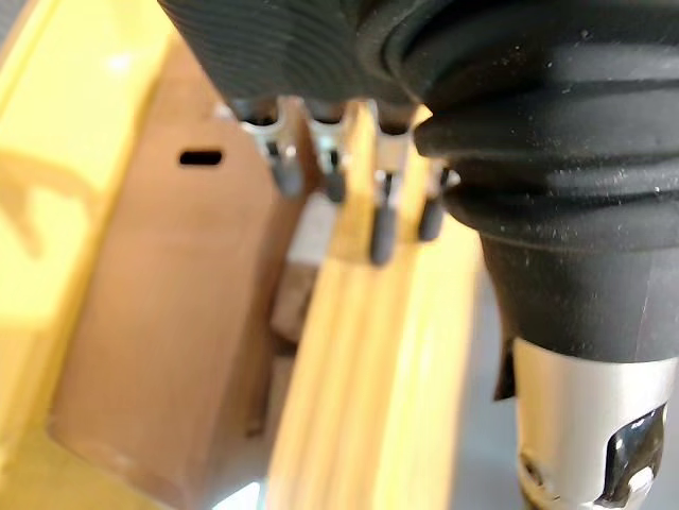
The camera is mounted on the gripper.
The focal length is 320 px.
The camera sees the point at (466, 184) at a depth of 6.9 centimetres.
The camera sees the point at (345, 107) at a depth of 11.3 centimetres.
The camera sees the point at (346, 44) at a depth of 7.6 centimetres.
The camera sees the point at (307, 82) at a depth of 9.1 centimetres.
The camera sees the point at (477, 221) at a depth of 6.3 centimetres.
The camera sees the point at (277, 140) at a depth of 13.6 centimetres.
